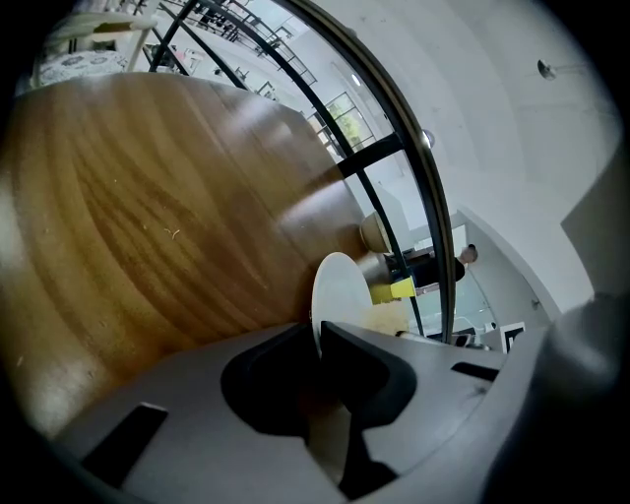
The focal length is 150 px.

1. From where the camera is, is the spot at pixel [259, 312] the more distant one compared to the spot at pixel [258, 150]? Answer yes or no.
No
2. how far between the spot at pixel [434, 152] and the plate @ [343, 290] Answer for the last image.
Around 449.2 centimetres
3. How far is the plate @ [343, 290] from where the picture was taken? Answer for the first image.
Around 15.2 centimetres
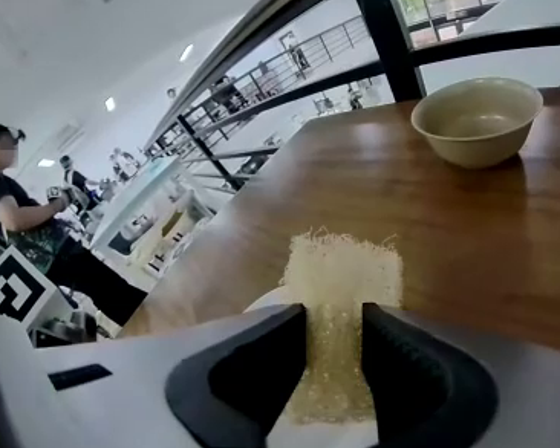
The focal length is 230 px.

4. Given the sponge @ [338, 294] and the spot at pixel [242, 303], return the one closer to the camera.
The sponge @ [338, 294]
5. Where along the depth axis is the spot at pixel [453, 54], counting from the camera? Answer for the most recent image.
Around 23.4 centimetres
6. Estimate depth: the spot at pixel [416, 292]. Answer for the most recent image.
Around 13.3 centimetres
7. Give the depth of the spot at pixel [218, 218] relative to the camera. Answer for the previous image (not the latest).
Around 7.7 centimetres
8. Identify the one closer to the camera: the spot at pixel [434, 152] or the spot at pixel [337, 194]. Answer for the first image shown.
The spot at pixel [337, 194]
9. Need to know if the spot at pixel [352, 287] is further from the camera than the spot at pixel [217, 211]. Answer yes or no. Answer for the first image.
Yes
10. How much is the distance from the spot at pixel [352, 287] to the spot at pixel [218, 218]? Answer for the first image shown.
Around 14.7 centimetres
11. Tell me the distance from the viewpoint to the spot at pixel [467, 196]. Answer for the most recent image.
Around 14.5 centimetres
